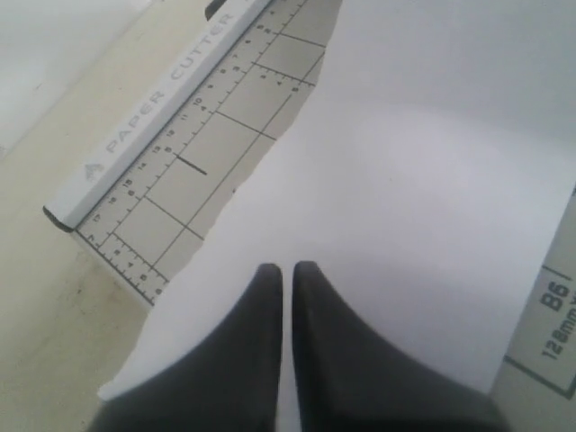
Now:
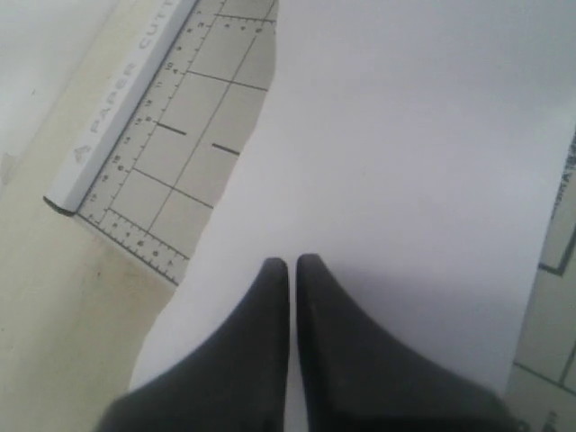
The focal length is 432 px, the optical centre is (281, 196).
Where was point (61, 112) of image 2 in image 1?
[64, 112]
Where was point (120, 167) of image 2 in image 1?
[130, 192]
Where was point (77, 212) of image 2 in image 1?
[76, 230]
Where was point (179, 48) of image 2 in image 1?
[210, 86]
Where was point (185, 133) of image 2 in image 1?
[206, 173]
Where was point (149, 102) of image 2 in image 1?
[171, 132]
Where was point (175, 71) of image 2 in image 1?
[203, 108]
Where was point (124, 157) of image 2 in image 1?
[136, 183]
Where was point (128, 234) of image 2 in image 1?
[130, 265]
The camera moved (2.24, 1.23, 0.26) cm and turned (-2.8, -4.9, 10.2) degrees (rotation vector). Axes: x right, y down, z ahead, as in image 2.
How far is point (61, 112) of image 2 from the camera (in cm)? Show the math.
Same point in image 1: (64, 112)
Lens distortion: small
Corrected for the turn = (64, 112) rotated by (2.8, 4.9, -10.2) degrees = (94, 129)
Shift in x = 94 − 61 = 33 px
Pixels from centre = 94 − 281 = -187 px
Depth = (focal length × move right − pixels from centre × move ahead) ÷ shift = (432 × 2.24 − (-187) × 0.26) ÷ 33 = (967.68 − (-48.62)) ÷ 33 = 1016.3 ÷ 33 = 30.8 cm
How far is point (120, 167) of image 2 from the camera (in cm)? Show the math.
Same point in image 1: (130, 192)
Lens distortion: small
Corrected for the turn = (130, 192) rotated by (2.8, 4.9, -10.2) degrees = (170, 194)
Shift in x = 170 − 120 = 50 px
Pixels from centre = 170 − 281 = -111 px
Depth = (focal length × move right − pixels from centre × move ahead) ÷ shift = (432 × 2.24 − (-111) × 0.26) ÷ 50 = (967.68 − (-28.86)) ÷ 50 = 996.54 ÷ 50 = 19.9 cm
